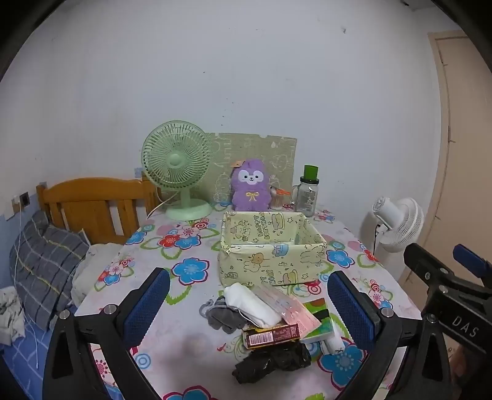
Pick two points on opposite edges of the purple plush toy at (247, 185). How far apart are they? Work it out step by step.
Real size ~ 13.9 cm
Endpoints: (231, 186), (269, 184)
Apparent size = sqrt((269 - 231)**2 + (186 - 184)**2) = 38 px
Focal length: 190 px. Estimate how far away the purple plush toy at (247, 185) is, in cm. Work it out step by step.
Depth = focal length * real size / apparent size = 190 * 13.9 / 38 = 69.5 cm
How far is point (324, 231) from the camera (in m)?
0.590
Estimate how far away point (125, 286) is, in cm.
31.7
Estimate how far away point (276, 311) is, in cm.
26.5
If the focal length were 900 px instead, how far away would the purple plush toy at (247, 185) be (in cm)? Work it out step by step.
Depth = focal length * real size / apparent size = 900 * 13.9 / 38 = 329.2 cm
